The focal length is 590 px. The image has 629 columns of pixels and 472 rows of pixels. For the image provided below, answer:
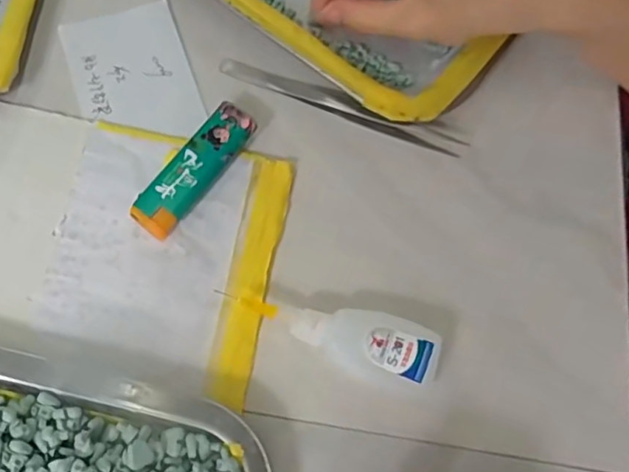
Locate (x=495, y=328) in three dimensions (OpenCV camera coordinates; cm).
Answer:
(8.5, 4.7, 31.9)

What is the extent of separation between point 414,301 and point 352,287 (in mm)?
31

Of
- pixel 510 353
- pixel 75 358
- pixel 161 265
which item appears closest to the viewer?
pixel 75 358

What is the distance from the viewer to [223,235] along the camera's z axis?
0.296 meters

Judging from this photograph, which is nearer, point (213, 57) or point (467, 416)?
point (467, 416)

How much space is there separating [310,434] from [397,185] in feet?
0.457

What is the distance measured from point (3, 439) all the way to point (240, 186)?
0.167 meters

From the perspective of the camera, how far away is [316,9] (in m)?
0.343

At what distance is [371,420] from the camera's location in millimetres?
287

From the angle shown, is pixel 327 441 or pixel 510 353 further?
pixel 510 353

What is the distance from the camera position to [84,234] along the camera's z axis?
0.279m

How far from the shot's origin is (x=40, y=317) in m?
0.260

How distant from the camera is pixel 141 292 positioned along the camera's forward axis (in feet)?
0.910

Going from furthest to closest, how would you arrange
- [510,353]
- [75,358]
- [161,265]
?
[510,353] → [161,265] → [75,358]

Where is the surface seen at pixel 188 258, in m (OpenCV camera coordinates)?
(-0.063, 0.011, 0.288)

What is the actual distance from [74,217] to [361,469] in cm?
18.4

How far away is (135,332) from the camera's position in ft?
0.889

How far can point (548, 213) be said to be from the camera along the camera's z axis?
34.8cm

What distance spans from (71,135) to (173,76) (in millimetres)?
67

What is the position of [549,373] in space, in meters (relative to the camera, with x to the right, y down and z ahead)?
(0.110, 0.068, 0.319)

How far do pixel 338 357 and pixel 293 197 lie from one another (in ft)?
0.289

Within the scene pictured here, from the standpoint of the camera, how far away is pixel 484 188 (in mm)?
344
